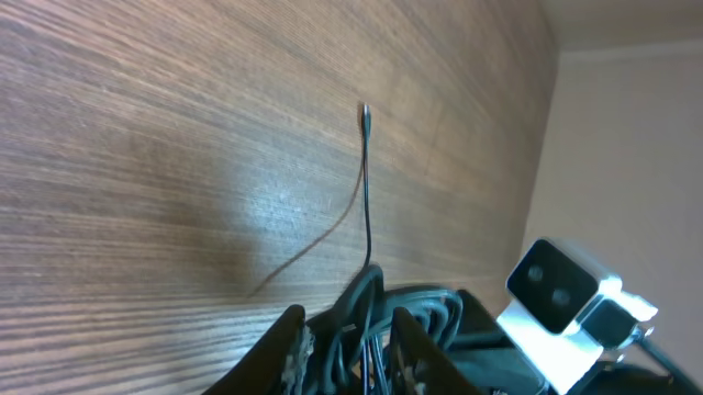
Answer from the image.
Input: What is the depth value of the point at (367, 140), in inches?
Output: About 13.2 inches
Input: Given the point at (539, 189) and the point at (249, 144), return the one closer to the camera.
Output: The point at (249, 144)
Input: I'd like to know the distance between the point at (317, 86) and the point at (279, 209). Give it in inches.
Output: About 4.0 inches
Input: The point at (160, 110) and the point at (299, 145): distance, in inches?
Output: About 4.0 inches
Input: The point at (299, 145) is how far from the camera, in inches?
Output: About 10.9 inches
